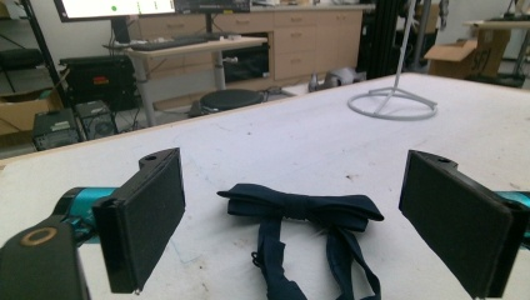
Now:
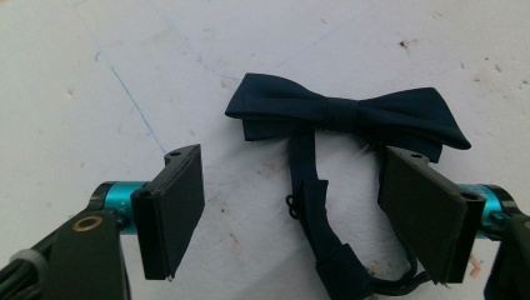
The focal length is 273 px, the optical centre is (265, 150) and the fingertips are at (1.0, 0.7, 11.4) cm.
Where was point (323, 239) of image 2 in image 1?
[275, 275]
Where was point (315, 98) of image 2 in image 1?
[280, 193]
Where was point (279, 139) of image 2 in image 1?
[254, 224]
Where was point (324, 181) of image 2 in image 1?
[282, 244]
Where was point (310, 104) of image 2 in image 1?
[276, 194]
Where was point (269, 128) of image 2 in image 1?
[246, 207]
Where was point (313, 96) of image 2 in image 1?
[278, 192]
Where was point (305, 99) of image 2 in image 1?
[273, 193]
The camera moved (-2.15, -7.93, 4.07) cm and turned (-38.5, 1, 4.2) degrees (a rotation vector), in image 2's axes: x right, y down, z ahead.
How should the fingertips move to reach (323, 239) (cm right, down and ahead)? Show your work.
Same point in image 1: (275, 275)
Lens distortion: small
Corrected for the turn = (275, 275) rotated by (38.5, -1, -4.2) degrees = (271, 82)
Disparity in y = 82 - 239 = -157 px
Pixels from centre = 82 - 150 = -68 px
Depth = (focal length * move down - pixels from centre * move ahead) / disparity = (273 * (-7.93) - (-68) * 4.07) / (-157) = (-2164.89 - (-276.76)) / (-157) = -1888.13 / (-157) = 12.0 cm
Right of the camera = (x - centre x) * depth / focal length = (323 - 265) * 12.0 / 273 = 2.5 cm
Down from the camera = (y - centre y) * depth / focal length = (239 - 150) * 12.0 / 273 = 3.9 cm
Offset = (right, down, depth) - fingertips = (2.5, 3.9, 12.0) - (1.0, 0.7, 11.4) = (1.5, 3.2, 0.6) cm
Is that point where the fingertips would close? no
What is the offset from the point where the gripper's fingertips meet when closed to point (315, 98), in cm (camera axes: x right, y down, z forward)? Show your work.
Same point in image 1: (280, 193)
Lens distortion: small
Corrected for the turn = (280, 193) rotated by (38.5, -1, -4.2) degrees = (273, -6)
Disparity in y = -6 - 98 = -104 px
Pixels from centre = -6 - 150 = -156 px
Depth = (focal length * move down - pixels from centre * move ahead) / disparity = (273 * (-7.93) - (-156) * 4.07) / (-104) = (-2164.89 - (-634.92)) / (-104) = -1529.97 / (-104) = 14.7 cm
Right of the camera = (x - centre x) * depth / focal length = (315 - 265) * 14.7 / 273 = 2.7 cm
Down from the camera = (y - centre y) * depth / focal length = (98 - 150) * 14.7 / 273 = -2.8 cm
Offset = (right, down, depth) - fingertips = (2.7, -2.8, 14.7) - (1.0, 0.7, 11.4) = (1.7, -3.5, 3.3) cm
Is that point where the fingertips would close? no
